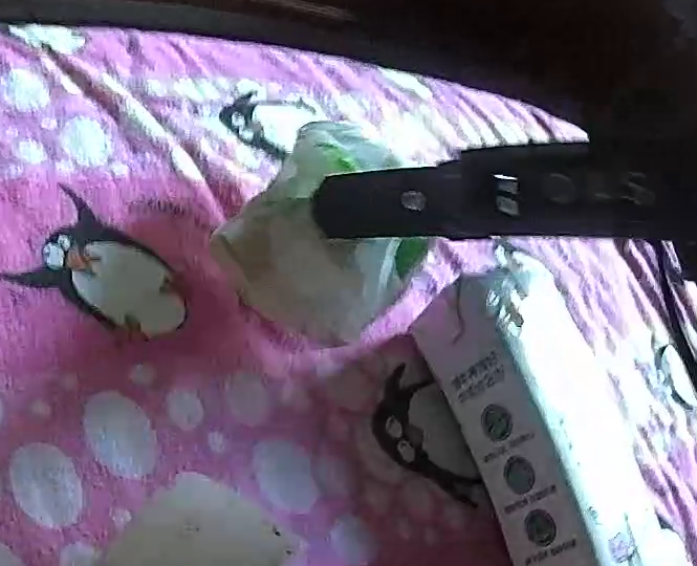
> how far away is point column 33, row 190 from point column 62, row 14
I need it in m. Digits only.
1.094
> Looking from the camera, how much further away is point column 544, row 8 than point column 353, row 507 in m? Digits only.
1.297
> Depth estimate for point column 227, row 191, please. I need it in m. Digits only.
0.226
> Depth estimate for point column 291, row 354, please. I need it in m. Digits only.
0.198
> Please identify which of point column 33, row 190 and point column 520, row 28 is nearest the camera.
point column 33, row 190
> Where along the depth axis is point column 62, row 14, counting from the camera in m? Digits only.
1.072
